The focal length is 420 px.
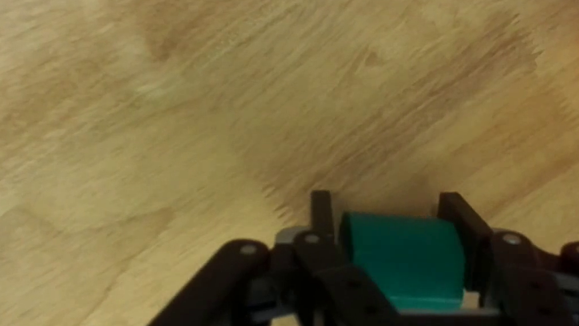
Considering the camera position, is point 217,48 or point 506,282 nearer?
point 506,282

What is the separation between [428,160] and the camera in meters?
0.17

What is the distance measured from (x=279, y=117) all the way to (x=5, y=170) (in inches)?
4.22

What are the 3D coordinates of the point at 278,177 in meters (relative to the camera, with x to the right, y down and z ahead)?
(-0.004, 0.006, 0.171)

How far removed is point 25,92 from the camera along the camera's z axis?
0.17m

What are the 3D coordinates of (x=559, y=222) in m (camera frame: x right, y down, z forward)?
(0.118, 0.026, 0.177)

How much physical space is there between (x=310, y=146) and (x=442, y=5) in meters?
0.08

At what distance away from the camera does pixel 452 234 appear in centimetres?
14.5

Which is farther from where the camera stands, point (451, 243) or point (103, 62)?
point (103, 62)

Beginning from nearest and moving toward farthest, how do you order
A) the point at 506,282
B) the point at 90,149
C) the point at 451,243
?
the point at 506,282, the point at 451,243, the point at 90,149

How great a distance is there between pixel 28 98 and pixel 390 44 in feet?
0.48

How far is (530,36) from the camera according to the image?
0.588ft

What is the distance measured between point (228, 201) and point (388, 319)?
99 millimetres

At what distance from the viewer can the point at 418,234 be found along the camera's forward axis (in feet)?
0.48

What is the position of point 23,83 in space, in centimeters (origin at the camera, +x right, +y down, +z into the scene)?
(-10.2, -3.1, 16.8)

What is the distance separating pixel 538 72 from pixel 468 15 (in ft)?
0.13

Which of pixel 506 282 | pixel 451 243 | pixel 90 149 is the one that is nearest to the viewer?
pixel 506 282

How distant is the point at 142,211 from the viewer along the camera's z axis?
168 millimetres

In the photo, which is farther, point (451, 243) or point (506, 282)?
point (451, 243)

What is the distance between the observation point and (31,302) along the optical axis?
0.17 m

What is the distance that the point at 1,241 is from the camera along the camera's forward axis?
6.50 inches

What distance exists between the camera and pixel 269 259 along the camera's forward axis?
11.9cm

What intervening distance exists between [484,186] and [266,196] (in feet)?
0.30
